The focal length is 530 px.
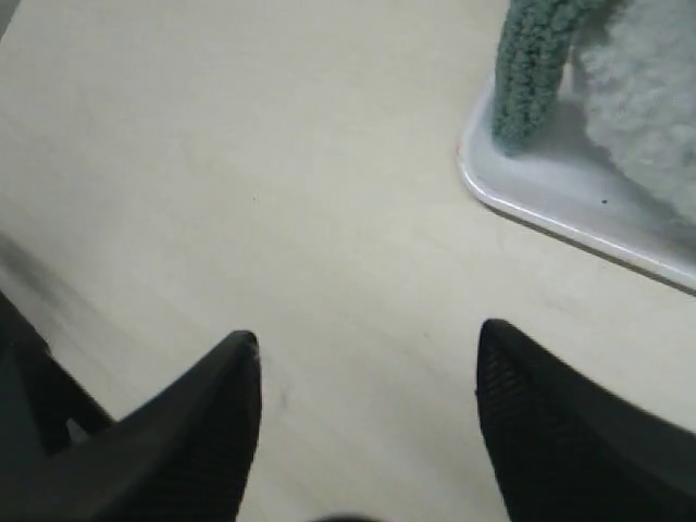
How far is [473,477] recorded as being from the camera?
0.243 metres

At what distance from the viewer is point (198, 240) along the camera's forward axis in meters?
0.346

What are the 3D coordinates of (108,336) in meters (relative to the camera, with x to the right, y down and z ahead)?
(-0.158, 0.064, 0.358)

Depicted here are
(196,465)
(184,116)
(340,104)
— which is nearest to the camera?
(196,465)

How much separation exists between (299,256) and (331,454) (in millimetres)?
108

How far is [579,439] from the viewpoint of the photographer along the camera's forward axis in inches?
2.79

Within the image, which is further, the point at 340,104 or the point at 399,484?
the point at 340,104

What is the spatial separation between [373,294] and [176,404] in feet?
0.677

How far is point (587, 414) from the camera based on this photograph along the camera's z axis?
0.077m

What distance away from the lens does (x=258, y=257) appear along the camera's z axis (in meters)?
0.323

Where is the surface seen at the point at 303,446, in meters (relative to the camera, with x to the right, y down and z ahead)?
(-0.022, 0.108, 0.281)

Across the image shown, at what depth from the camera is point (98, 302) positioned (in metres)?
0.370

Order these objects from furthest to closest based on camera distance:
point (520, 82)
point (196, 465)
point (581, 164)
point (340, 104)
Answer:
1. point (340, 104)
2. point (581, 164)
3. point (520, 82)
4. point (196, 465)

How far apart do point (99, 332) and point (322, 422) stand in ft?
0.581

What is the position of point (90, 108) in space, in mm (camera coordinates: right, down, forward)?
(-201, -104, 425)

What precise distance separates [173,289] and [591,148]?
254 mm

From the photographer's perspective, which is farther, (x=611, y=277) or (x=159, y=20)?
(x=159, y=20)

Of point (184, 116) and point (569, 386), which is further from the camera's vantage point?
point (184, 116)

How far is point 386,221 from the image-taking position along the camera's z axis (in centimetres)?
29.3

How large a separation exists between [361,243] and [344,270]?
0.059ft

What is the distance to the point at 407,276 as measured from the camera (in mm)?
280

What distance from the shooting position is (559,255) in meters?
0.250

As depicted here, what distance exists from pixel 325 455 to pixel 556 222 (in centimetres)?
16.2
